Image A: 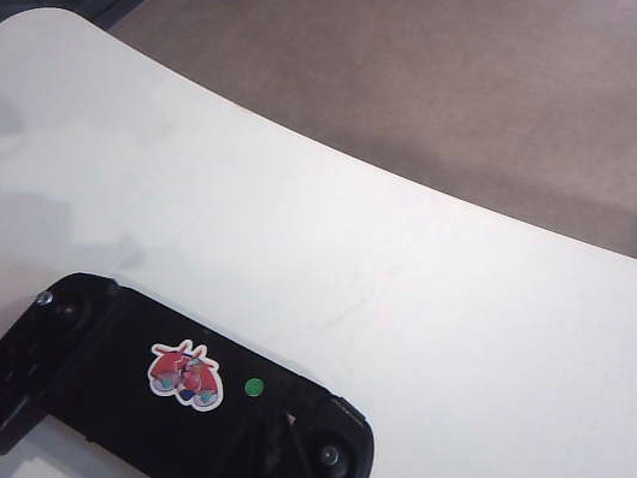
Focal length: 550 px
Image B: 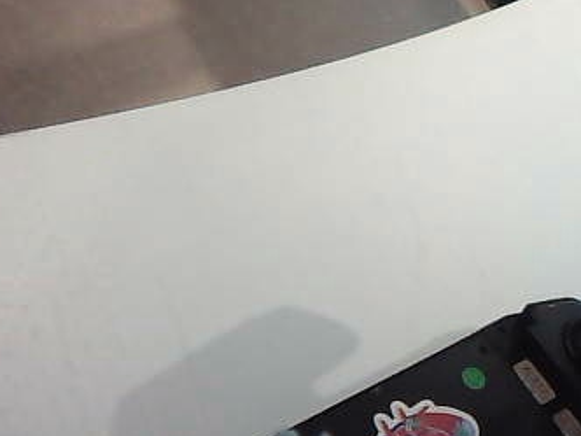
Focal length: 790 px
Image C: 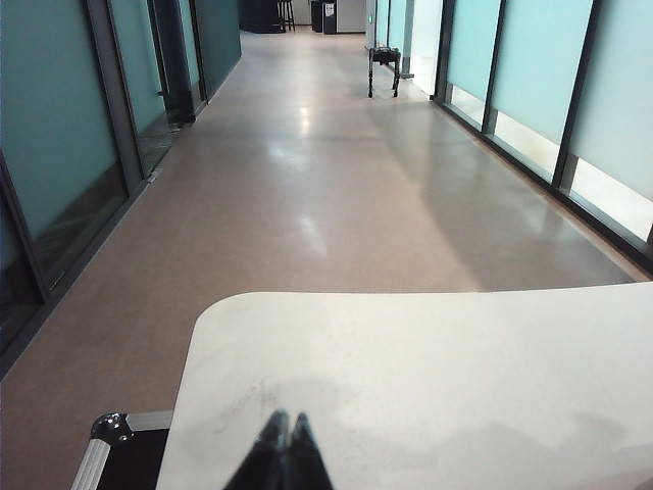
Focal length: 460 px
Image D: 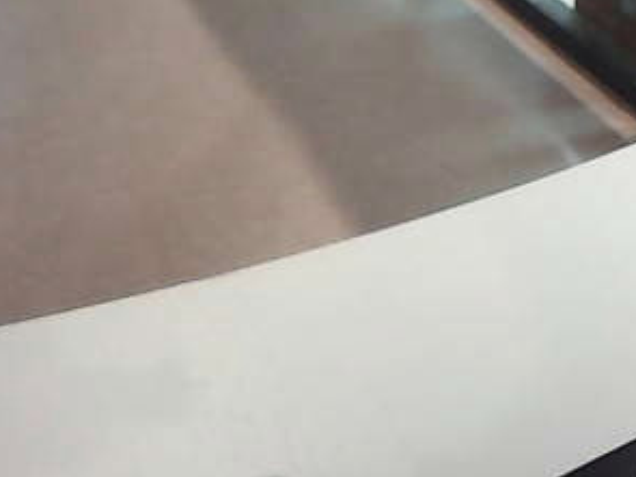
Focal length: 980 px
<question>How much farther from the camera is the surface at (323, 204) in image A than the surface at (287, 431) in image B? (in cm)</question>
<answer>9 centimetres</answer>
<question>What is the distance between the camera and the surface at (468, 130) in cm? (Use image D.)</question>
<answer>192 centimetres</answer>
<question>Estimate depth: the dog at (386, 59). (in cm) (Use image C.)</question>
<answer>502 centimetres</answer>
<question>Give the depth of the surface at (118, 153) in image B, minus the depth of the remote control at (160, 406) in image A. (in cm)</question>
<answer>9 centimetres</answer>
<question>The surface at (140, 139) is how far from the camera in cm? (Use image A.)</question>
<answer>43 centimetres</answer>
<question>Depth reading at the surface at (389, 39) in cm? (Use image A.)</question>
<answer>161 centimetres</answer>
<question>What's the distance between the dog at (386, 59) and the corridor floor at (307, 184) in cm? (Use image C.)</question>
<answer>289 centimetres</answer>
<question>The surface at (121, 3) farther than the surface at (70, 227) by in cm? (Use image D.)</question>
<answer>63 centimetres</answer>
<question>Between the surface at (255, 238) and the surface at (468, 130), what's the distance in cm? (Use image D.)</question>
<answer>53 centimetres</answer>
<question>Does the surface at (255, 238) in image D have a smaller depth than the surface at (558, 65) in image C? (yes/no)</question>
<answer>yes</answer>
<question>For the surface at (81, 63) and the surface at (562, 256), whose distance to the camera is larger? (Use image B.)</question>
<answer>the surface at (81, 63)</answer>
